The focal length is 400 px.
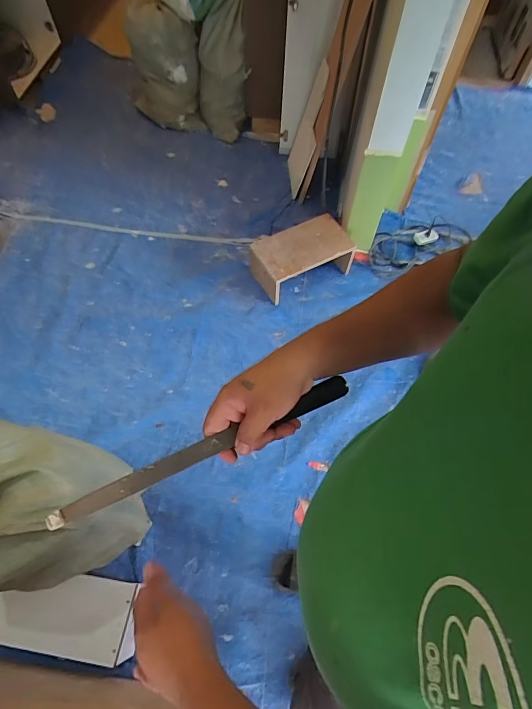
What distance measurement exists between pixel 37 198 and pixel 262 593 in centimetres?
199.2

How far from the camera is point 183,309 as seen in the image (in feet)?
5.36

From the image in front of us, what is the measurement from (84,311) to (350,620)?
1646mm

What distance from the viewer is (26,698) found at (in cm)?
78.1

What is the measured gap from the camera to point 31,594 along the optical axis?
3.311 feet

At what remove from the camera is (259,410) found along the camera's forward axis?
15.19 inches

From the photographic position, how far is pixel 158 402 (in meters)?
1.45

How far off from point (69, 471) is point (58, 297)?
3.497ft

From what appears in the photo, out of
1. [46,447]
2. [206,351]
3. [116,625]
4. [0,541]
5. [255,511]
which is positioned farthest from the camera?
[206,351]

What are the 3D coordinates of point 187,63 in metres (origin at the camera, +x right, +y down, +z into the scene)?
(-0.364, -1.359, 1.857)

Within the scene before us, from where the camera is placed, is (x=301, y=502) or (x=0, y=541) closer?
(x=0, y=541)

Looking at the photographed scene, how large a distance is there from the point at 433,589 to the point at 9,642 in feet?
3.92

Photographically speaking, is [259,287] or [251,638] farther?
[259,287]

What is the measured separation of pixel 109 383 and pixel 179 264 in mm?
597

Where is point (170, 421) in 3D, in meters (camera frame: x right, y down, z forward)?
(-0.339, 0.239, 1.416)

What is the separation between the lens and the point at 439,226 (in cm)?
176.8

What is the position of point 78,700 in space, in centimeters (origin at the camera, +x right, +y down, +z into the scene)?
(-38.1, 70.3, 80.7)

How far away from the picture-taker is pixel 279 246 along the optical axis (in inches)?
61.58

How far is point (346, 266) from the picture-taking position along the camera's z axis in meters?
1.71

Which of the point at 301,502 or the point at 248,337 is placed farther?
the point at 248,337

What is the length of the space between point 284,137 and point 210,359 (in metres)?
1.17

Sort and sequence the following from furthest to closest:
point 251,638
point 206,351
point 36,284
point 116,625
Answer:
point 36,284, point 206,351, point 251,638, point 116,625

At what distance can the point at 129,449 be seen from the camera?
4.491ft
